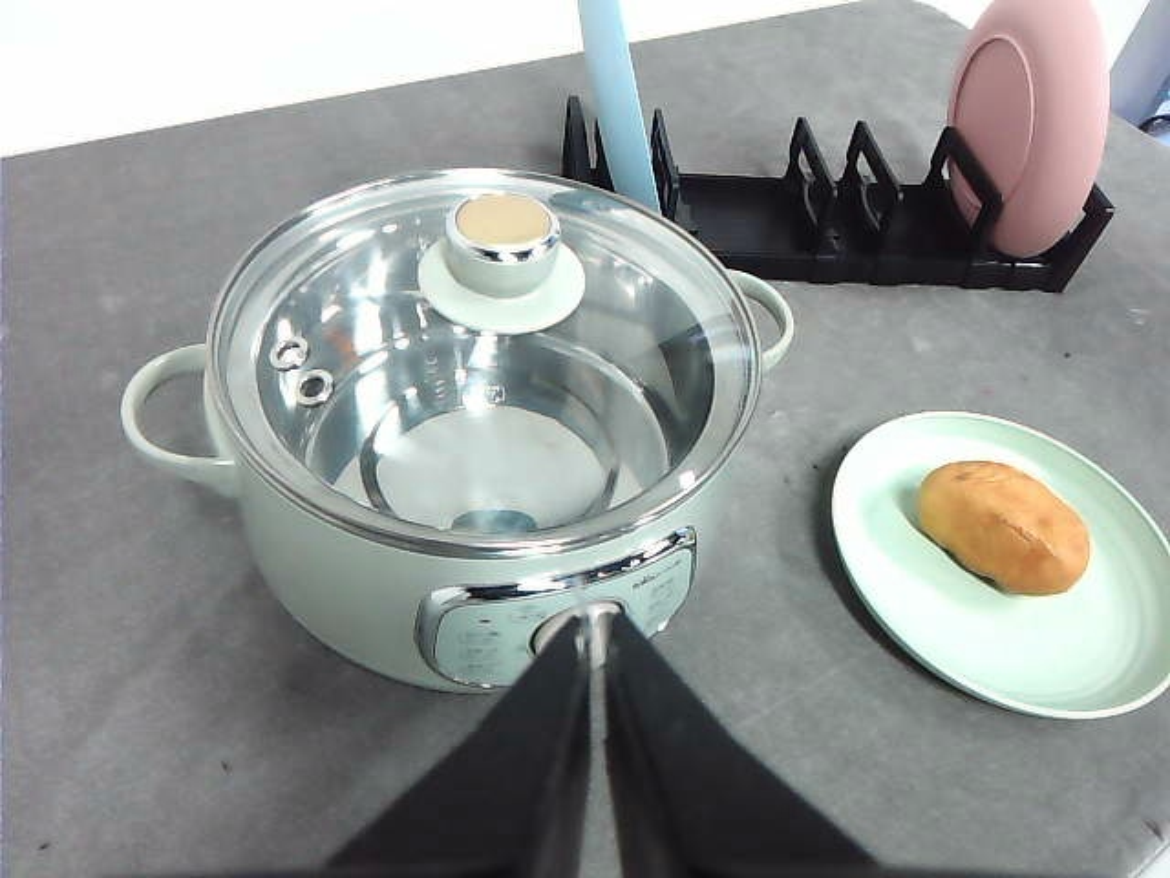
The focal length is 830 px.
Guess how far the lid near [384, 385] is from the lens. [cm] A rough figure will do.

Somewhere near 45 centimetres.

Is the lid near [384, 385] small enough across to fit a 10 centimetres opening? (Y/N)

N.

